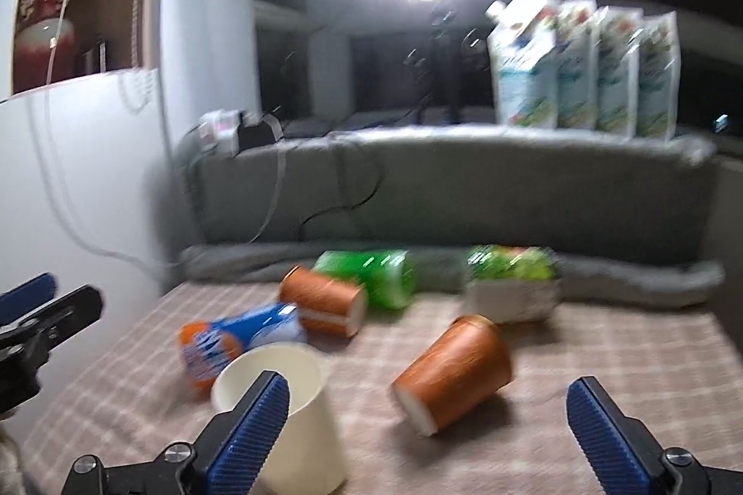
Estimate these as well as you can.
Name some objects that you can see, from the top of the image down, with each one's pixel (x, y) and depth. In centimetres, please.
green and white package: [620, 28]; 41.1 cm
green and white package: [660, 56]; 41.1 cm
green plastic bottle: [387, 277]; 41.3 cm
green and white package: [503, 284]; 35.9 cm
brown paper cup: [323, 303]; 37.3 cm
blue and orange package: [207, 347]; 29.6 cm
brown paper cup: [471, 361]; 26.8 cm

